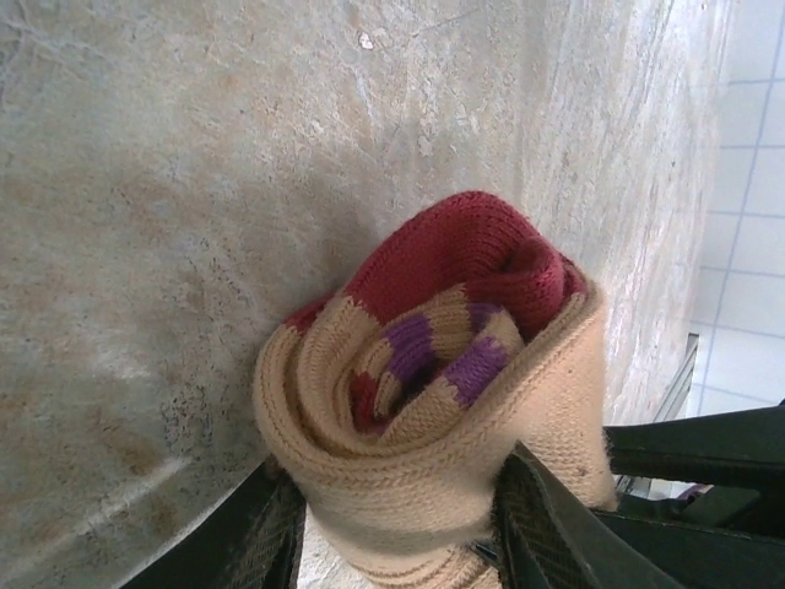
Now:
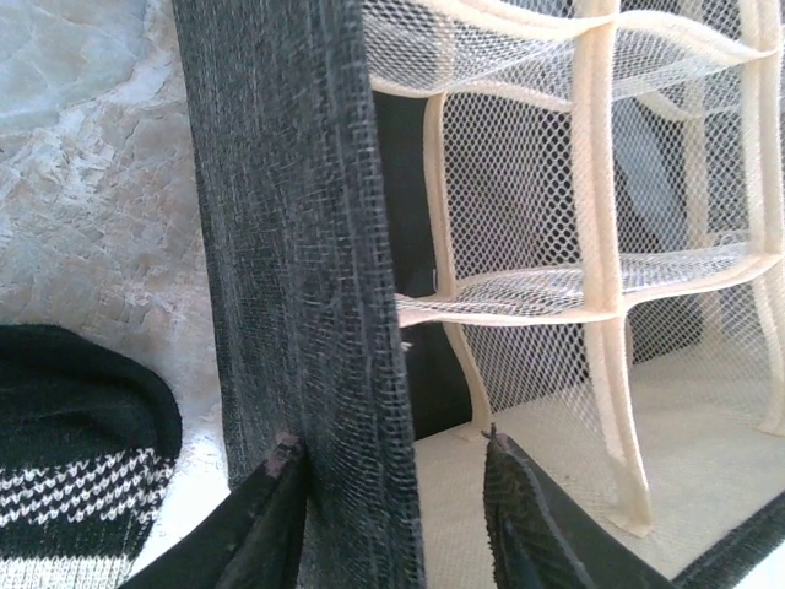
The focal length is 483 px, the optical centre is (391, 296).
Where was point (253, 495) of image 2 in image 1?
on the gripper
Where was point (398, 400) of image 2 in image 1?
moved
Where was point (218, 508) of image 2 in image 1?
on the gripper
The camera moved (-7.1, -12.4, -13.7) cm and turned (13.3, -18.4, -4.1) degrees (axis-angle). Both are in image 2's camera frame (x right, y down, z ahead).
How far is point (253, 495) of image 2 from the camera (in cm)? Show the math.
Same point in image 1: it moves with the camera, so can't triangulate
Depth ≈ 6.9 cm
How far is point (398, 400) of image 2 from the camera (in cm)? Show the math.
Same point in image 1: it moved, so can't triangulate
Depth ≈ 5.9 cm
